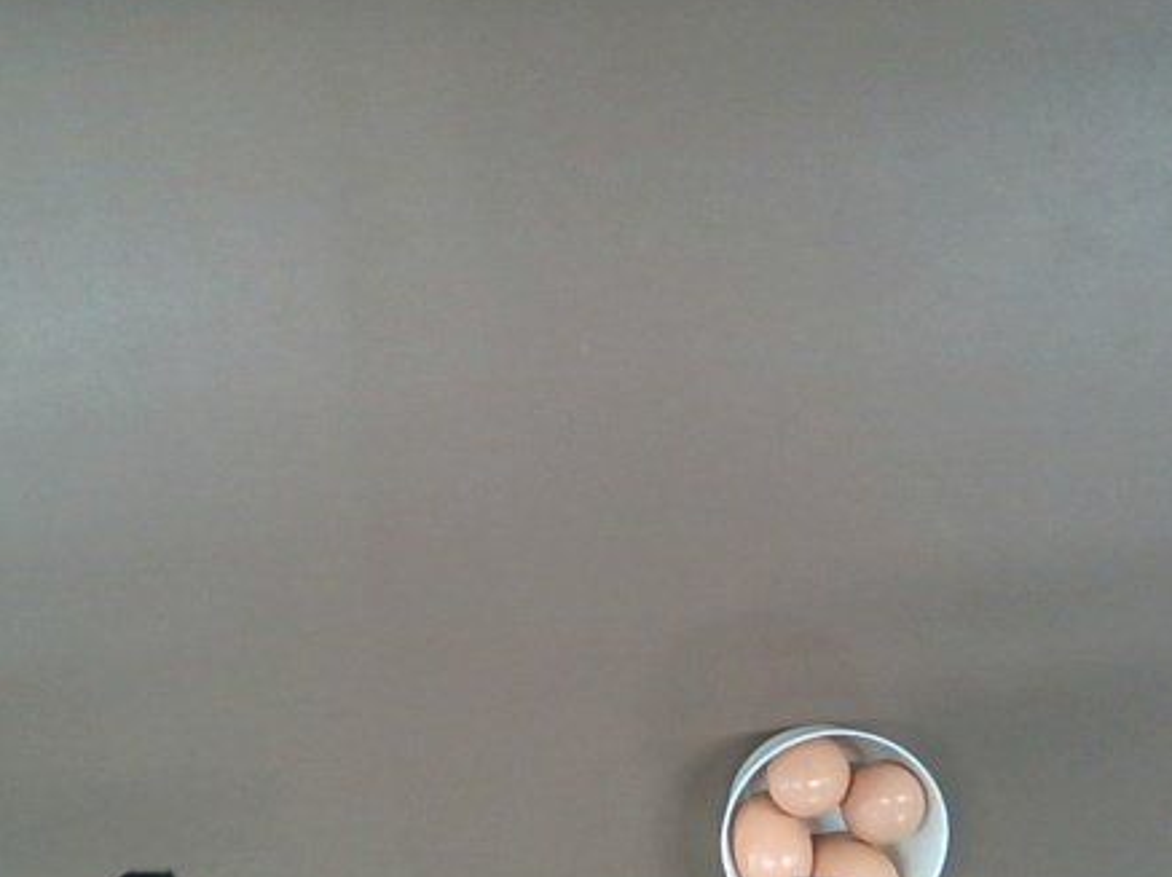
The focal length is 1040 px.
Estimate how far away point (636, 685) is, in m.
0.58
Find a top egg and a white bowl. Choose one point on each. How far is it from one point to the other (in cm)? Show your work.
Top egg: pixel (808, 776), depth ≈ 53.5 cm
White bowl: pixel (921, 854), depth ≈ 55.5 cm
Offset in the image plane ≈ 8.1 cm
Depth offset = 55.5 - 53.5 = 2.0 cm
Total distance = sqrt(offset in the image plane^2 + depth offset^2) = sqrt(8.1^2 + 2.0^2) = 8.3 cm
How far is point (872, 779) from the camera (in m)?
0.55
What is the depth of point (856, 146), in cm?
54.3
